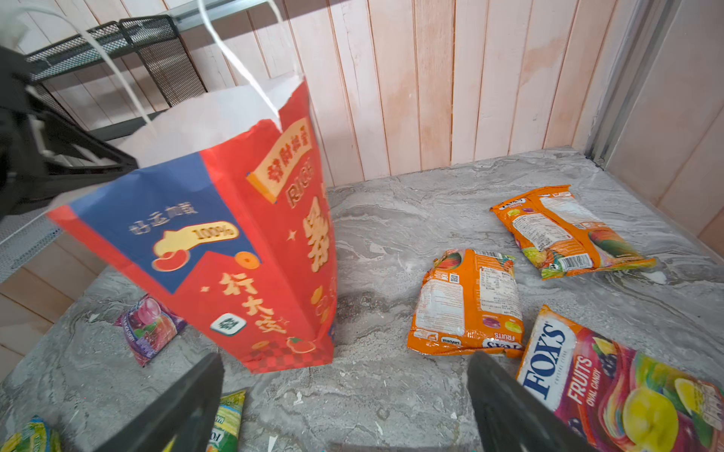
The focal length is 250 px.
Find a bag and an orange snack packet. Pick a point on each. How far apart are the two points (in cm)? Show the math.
Bag: pixel (212, 226), depth ~ 17.0 cm
Orange snack packet: pixel (468, 316), depth ~ 30.9 cm
Gap in the image plane ~ 26.3 cm
Depth gap = 30.9 - 17.0 = 13.9 cm
Straight-line distance = sqrt(gap in the image plane**2 + depth gap**2) = sqrt(26.3**2 + 13.9**2) = 29.7 cm
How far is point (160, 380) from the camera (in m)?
0.377
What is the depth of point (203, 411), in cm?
7.8
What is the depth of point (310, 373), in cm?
33.3
